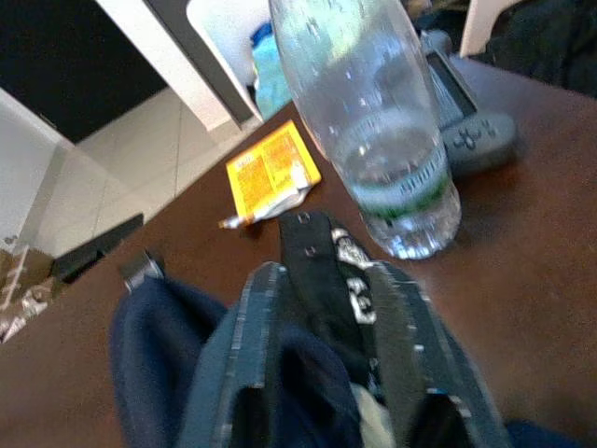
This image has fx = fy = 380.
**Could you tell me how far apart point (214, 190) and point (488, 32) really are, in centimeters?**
roughly 55.8 cm

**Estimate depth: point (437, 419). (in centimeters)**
Depth: 6.6 cm.

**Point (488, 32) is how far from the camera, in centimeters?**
Around 66.9 cm.

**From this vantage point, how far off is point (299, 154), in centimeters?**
Approximately 45.5 cm.

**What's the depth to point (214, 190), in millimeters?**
Depth: 503 mm.

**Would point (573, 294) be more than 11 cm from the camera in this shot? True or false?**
true

